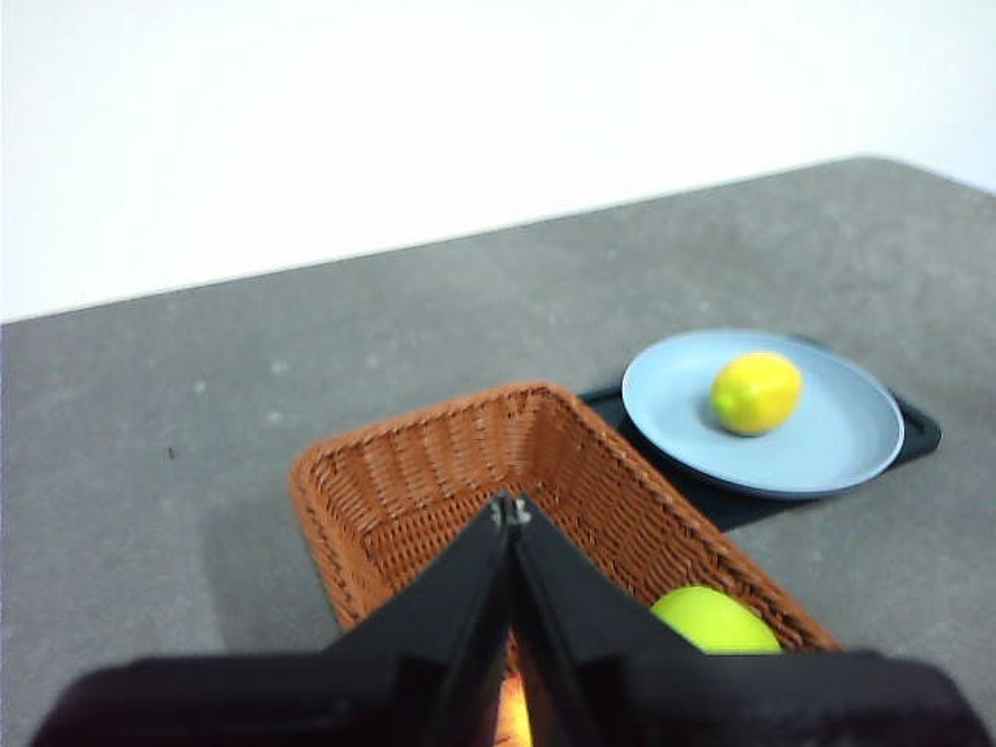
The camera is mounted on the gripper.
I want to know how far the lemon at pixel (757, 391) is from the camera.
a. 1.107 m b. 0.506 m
b
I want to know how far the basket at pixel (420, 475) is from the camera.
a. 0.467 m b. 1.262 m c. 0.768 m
a
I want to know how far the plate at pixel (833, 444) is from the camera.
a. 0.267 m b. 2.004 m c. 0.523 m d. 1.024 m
c
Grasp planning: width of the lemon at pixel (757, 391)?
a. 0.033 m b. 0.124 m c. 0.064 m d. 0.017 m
c
